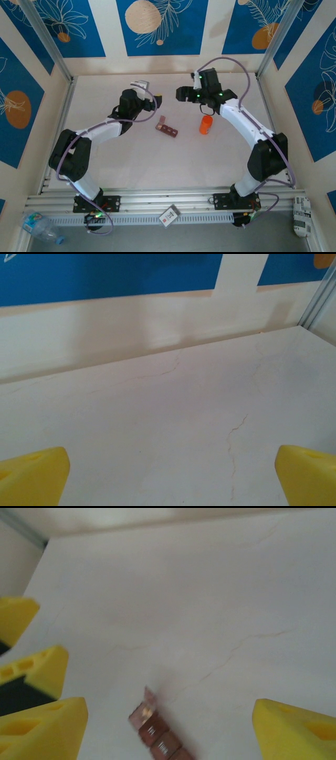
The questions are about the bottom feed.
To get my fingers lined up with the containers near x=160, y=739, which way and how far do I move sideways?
Left by 12 millimetres.
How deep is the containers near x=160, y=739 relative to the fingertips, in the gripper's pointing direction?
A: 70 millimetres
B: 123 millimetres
B
